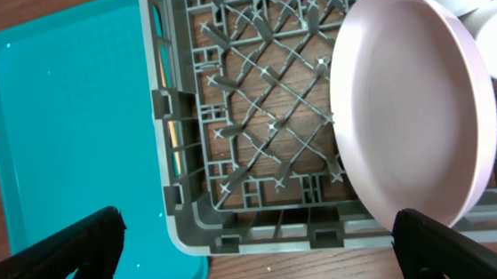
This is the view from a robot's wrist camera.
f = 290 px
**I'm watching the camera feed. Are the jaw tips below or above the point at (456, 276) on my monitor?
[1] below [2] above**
2

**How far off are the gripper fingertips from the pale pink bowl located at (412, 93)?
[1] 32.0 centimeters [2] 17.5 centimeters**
2

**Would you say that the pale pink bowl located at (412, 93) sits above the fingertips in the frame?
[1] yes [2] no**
1

